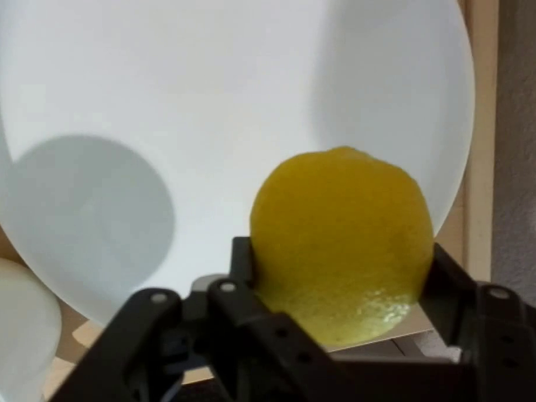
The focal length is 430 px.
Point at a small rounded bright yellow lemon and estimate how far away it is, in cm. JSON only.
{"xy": [343, 229], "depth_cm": 14.0}
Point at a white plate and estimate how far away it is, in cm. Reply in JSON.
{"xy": [145, 101], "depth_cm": 22.3}
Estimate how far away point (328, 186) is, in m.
0.145
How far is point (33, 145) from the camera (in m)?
0.216
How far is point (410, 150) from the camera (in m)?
0.254
